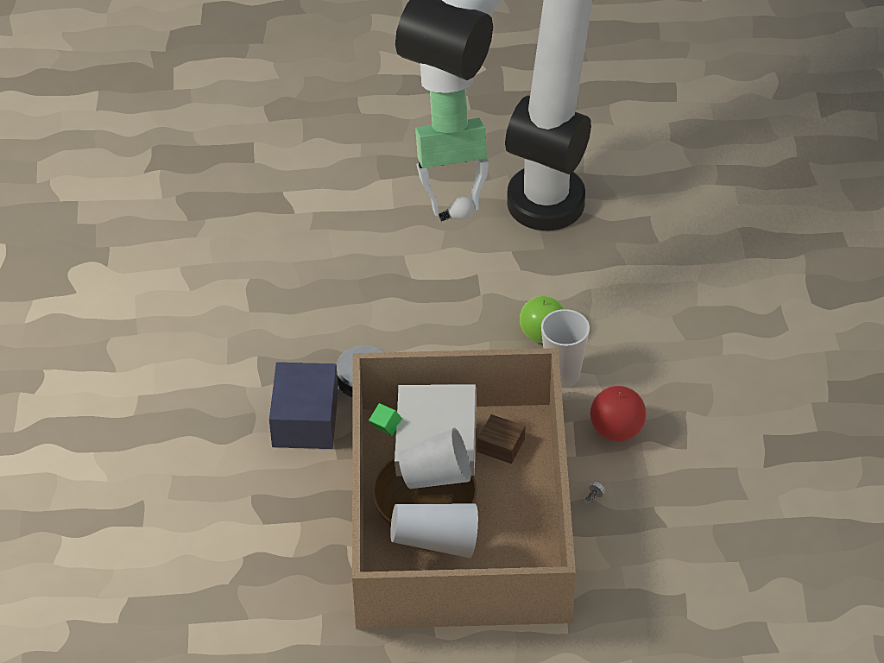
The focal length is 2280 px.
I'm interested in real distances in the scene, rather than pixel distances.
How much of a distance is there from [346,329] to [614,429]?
0.468 m

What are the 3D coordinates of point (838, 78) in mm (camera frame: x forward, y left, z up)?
(3879, -675, 430)

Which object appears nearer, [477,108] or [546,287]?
[546,287]

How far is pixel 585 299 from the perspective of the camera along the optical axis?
355.0cm

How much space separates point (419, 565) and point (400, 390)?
0.264m

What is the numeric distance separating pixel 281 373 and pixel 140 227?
44.8cm

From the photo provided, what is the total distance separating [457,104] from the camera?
3.198m

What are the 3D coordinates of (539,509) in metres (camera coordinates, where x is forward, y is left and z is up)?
(3.276, -0.140, -0.256)

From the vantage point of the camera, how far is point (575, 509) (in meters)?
3.280

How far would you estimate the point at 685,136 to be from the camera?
3.789 m

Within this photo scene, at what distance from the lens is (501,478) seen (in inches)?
130.49

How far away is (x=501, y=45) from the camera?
3.944 meters

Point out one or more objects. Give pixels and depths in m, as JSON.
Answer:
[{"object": "cup", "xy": [436, 461], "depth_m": 3.160}, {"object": "box", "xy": [304, 405], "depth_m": 3.327}]

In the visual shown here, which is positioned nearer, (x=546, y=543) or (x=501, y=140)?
(x=546, y=543)

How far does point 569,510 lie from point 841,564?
40.5 cm

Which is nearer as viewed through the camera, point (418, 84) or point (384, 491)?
point (384, 491)

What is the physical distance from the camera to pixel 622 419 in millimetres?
3308

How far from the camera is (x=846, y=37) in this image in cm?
394.8
